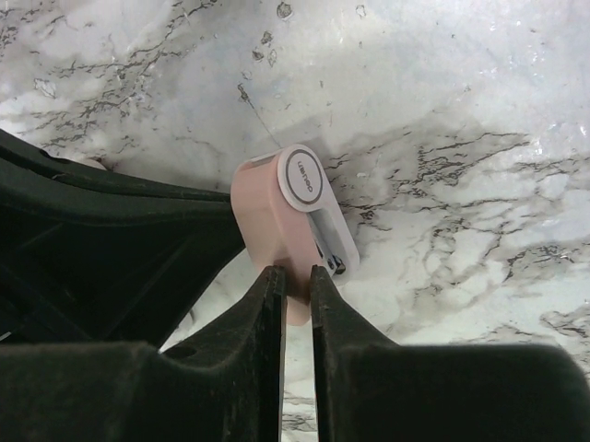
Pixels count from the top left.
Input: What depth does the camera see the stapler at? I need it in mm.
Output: 140
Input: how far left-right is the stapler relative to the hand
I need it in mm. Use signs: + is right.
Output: -10
